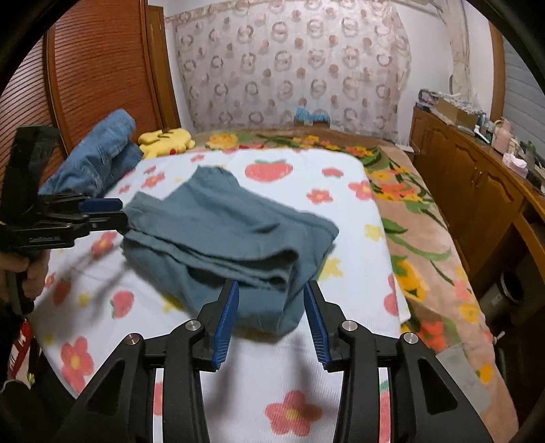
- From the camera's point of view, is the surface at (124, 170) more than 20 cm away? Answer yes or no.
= Yes
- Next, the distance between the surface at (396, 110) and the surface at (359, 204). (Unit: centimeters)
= 196.6
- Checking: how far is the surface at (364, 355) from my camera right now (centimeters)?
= 5.9
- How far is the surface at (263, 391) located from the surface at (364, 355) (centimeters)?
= 9.6
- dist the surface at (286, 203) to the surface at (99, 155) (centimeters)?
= 37.4
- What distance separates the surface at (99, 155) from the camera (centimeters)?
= 29.3
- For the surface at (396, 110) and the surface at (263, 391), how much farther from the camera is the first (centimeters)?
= 135.8
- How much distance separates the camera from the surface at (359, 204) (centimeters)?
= 25.7
